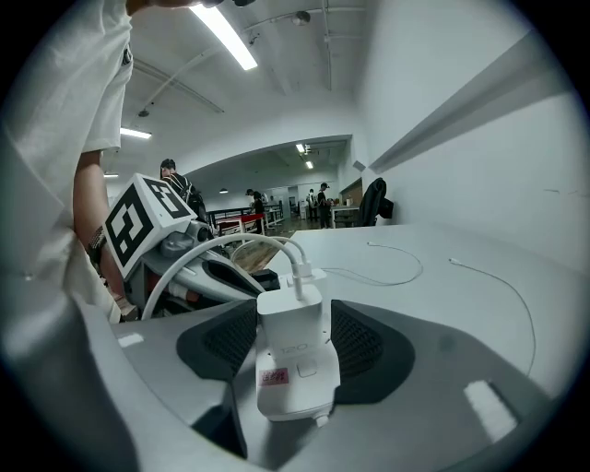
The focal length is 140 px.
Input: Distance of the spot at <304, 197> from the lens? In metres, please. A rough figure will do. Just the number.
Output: 5.15
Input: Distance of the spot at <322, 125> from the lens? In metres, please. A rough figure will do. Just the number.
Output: 2.25
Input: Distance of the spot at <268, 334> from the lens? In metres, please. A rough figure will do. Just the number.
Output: 0.10
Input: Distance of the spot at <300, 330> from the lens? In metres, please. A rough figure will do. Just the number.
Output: 0.10
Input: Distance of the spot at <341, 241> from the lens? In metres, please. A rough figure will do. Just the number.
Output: 0.59
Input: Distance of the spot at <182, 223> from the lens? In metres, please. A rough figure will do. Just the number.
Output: 0.12
